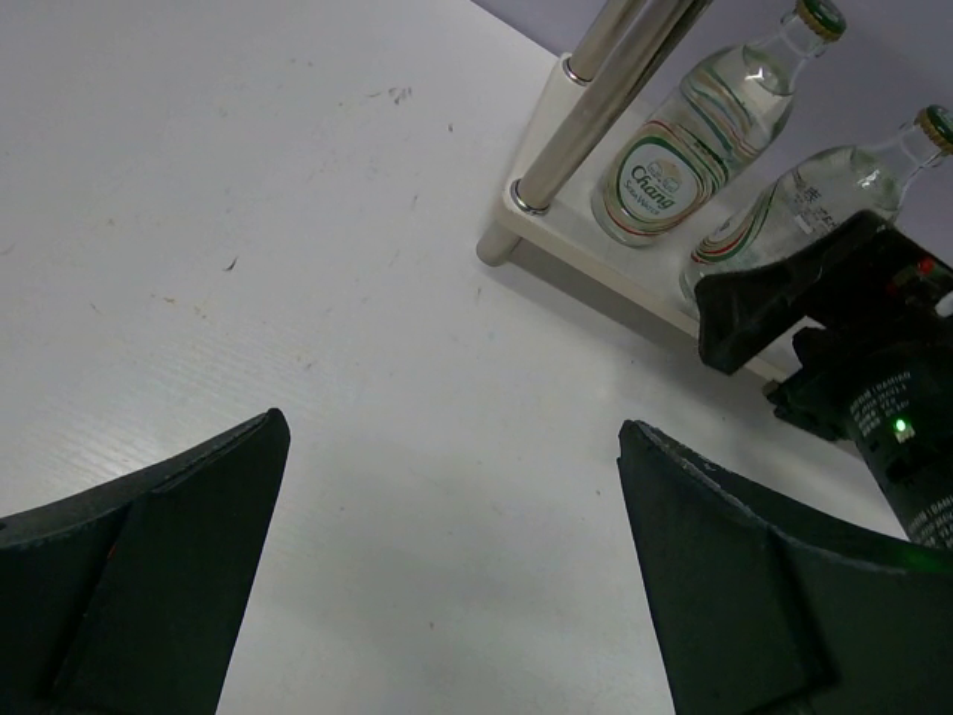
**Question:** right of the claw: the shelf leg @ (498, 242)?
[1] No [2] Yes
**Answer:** 2

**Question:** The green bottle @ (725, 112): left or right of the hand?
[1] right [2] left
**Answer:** 1

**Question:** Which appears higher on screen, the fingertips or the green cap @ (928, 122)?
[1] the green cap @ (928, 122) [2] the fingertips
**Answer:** 1

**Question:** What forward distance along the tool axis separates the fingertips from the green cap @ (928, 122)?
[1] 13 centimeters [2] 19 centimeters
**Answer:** 2

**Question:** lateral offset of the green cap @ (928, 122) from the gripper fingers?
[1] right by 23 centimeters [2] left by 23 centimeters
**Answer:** 1

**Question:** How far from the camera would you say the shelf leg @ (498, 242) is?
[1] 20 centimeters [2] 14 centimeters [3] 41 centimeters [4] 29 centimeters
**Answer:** 3

